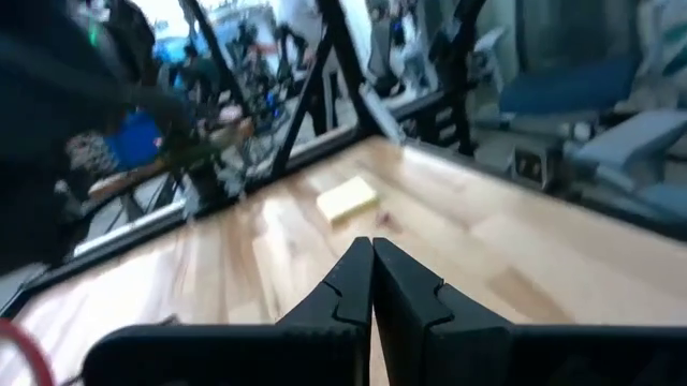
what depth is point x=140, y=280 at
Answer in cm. Estimated at 54.5 centimetres.
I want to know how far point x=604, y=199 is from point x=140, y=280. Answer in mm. About 627 millimetres apart.
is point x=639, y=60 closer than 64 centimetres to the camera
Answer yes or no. no
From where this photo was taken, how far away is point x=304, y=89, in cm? I'd say 69.0 centimetres.
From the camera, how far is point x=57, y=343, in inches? Depth: 18.1 inches.
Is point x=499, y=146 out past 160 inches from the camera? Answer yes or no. no
